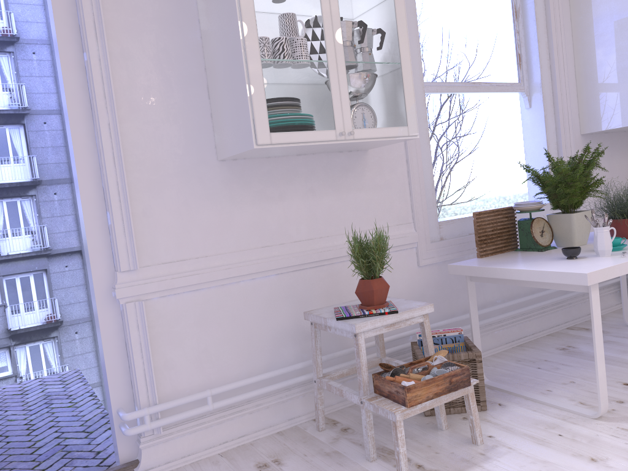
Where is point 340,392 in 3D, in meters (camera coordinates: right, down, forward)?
(0.11, 0.64, 2.22)

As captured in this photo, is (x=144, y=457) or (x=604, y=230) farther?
(x=604, y=230)

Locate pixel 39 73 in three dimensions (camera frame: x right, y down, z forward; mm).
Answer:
(-2530, -1495, 5014)

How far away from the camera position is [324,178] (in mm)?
2659

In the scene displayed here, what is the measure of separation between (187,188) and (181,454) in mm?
1111

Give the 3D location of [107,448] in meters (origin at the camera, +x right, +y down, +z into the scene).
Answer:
(-0.95, 0.97, 2.49)

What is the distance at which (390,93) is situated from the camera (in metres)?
2.36

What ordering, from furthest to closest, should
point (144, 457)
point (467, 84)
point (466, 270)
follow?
point (467, 84), point (466, 270), point (144, 457)

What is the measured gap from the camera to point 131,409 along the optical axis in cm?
224

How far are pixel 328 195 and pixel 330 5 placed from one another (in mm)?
873

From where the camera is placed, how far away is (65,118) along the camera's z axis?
219 cm

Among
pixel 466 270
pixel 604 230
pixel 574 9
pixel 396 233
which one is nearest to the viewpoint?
pixel 604 230

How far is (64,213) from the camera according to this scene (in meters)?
5.12

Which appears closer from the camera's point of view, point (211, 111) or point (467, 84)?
point (211, 111)

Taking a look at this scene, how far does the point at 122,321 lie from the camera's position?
7.31ft

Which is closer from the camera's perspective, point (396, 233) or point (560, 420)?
point (560, 420)

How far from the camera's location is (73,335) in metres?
5.16

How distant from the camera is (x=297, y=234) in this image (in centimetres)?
258

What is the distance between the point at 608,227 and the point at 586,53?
1771 mm

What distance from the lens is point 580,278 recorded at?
2.09 meters

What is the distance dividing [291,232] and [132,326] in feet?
2.71

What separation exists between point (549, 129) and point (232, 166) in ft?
7.48

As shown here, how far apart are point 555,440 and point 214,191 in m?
1.70
